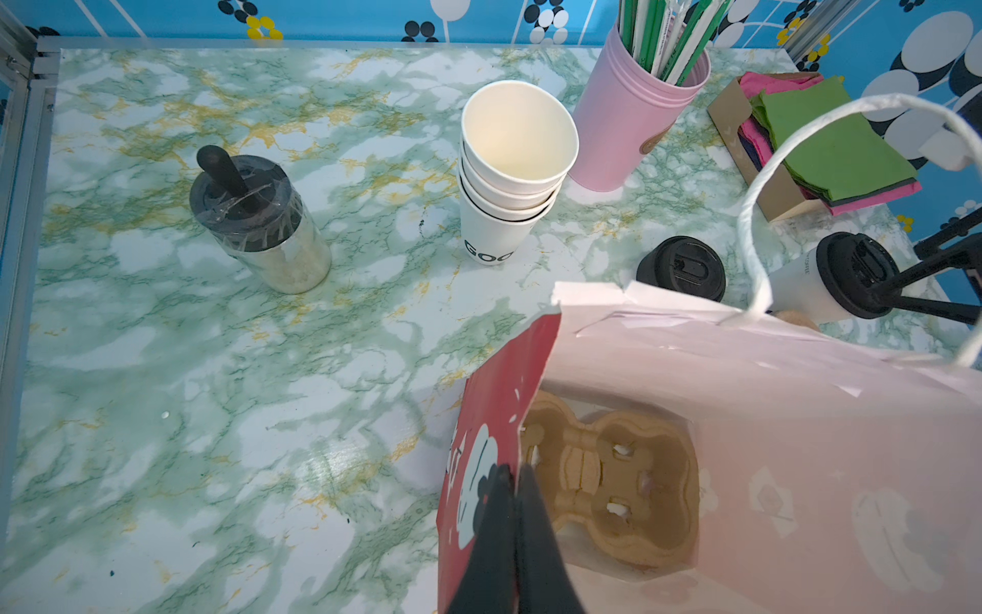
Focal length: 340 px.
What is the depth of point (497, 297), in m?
0.376
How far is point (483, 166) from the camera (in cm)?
23.5
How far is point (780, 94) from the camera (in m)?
0.522
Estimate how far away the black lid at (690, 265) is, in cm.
37.0
